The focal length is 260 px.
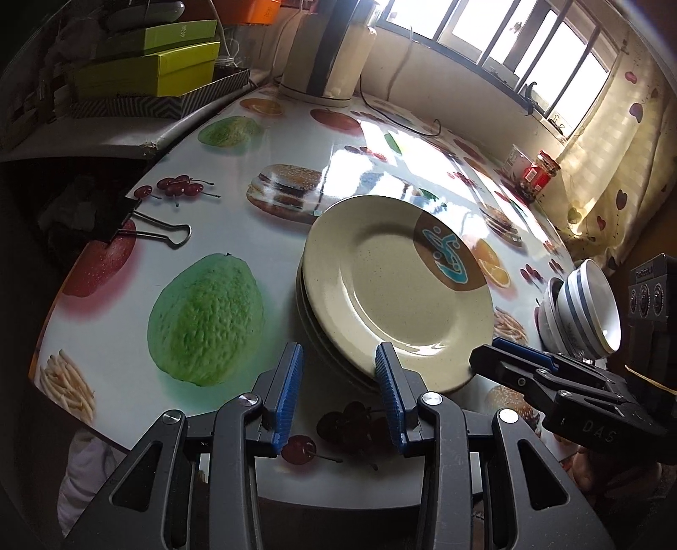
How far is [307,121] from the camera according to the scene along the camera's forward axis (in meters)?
0.324

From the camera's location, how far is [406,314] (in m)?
0.161

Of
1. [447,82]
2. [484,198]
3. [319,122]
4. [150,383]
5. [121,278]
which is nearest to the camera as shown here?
[150,383]

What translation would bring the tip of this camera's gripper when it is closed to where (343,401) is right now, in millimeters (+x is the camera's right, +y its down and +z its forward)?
(4, 34, 11)

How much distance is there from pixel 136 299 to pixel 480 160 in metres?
0.704

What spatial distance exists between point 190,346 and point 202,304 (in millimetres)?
28

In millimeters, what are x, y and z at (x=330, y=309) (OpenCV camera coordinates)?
(-3, 13, 136)

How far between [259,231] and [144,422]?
15.5 centimetres

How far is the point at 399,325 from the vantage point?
15.5cm

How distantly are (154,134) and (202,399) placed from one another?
0.316 meters

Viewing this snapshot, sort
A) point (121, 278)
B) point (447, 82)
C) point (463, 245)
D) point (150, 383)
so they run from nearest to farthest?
1. point (150, 383)
2. point (121, 278)
3. point (463, 245)
4. point (447, 82)

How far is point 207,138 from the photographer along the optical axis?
0.238 m

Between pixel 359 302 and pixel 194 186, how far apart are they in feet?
0.579

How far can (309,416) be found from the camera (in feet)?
0.431

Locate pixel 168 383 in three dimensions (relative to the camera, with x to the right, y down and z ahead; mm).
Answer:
(-94, 55, 116)

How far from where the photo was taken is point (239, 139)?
25.2 centimetres

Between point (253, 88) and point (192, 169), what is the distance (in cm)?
37.9

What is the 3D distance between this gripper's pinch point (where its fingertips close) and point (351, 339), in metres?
0.010

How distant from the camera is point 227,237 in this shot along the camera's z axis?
0.179m

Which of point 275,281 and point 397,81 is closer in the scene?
point 275,281

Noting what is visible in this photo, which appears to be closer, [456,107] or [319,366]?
[319,366]

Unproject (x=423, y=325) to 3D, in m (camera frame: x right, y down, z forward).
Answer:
(0.056, 0.027, 0.161)

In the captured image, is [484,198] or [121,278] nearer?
[121,278]

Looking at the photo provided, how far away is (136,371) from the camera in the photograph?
0.111m

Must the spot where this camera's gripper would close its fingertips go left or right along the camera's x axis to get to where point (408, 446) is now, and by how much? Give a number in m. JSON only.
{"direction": "right", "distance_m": 0.022}

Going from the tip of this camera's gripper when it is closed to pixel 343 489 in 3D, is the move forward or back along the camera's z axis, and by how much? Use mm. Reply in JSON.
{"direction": "back", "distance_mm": 19}

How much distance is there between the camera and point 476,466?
13.5cm
